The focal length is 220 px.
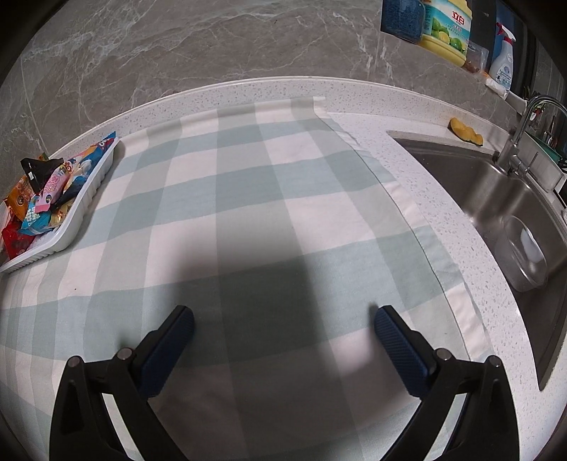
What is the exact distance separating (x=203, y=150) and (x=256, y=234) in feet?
0.47

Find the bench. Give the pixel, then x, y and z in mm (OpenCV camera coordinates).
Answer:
(418,117), at (279, -262, 329)

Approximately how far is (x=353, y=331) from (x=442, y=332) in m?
0.06

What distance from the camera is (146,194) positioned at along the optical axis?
17.7 cm

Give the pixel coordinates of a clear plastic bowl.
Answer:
(524,251)

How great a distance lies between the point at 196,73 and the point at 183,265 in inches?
10.76

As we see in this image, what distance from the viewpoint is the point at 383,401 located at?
82 mm

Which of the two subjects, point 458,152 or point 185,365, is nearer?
point 185,365

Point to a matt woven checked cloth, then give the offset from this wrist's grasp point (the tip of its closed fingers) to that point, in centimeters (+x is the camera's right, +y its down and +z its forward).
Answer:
[248, 198], offset (-3.0, -7.2, 3.9)

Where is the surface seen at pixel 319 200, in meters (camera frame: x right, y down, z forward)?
(0.028, -0.034, 0.166)

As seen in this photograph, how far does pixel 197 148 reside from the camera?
0.730 ft

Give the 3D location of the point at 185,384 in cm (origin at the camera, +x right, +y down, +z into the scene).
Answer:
(-5.2, 7.5, 8.8)

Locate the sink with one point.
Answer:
[496, 191]

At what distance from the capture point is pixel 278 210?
0.525 ft

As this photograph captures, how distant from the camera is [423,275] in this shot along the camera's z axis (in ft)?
0.41

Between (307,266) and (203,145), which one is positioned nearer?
(307,266)

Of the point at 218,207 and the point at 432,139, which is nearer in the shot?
the point at 218,207

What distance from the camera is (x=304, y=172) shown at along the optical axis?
0.619ft

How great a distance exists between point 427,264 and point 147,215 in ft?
0.74

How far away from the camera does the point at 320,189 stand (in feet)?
0.57

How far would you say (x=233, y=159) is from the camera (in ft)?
0.67
